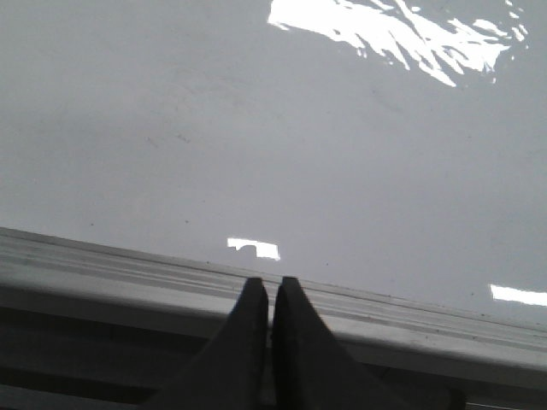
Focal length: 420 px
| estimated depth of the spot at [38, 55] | 8 inches |
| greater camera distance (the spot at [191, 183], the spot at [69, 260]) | the spot at [191, 183] |
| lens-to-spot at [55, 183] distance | 7 inches |
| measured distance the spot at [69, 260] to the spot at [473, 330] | 7 inches |
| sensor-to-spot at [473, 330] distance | 7 inches |
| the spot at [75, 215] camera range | 7 inches |
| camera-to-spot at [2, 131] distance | 8 inches |
